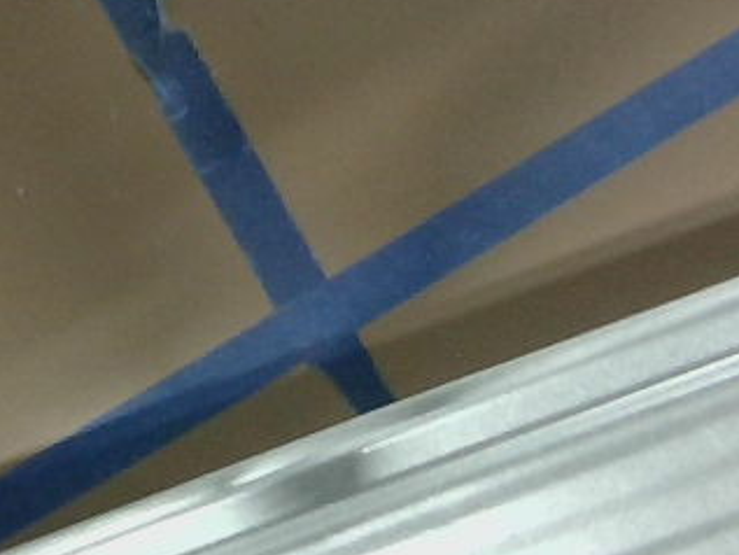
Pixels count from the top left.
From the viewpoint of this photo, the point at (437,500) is 189 mm away.
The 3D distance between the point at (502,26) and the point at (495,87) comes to 10 mm.
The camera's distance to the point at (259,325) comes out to 183 mm.
